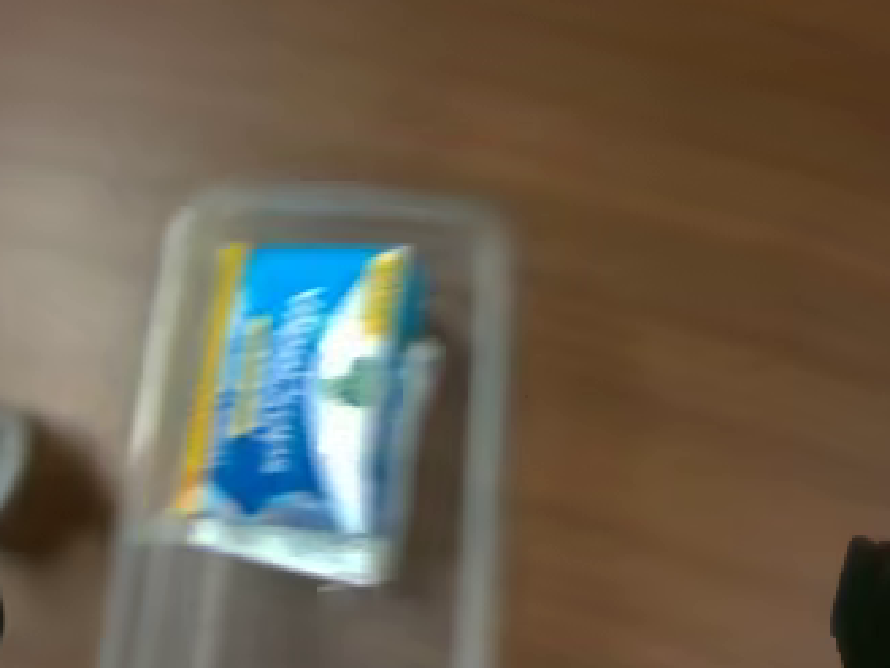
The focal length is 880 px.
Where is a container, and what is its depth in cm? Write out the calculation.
Position in the image: (250, 655)
Endpoints: (128, 461), (501, 477)
Span in pixels = √((501 - 128)² + (477 - 461)²) = 373 px
Real span ≈ 17.7 cm
Depth = focal length × real span / span in pixels = 880 × 17.7 / 373 = 41.8 cm
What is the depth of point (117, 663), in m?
0.392
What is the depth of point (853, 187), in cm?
43.3
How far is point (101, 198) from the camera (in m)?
0.455
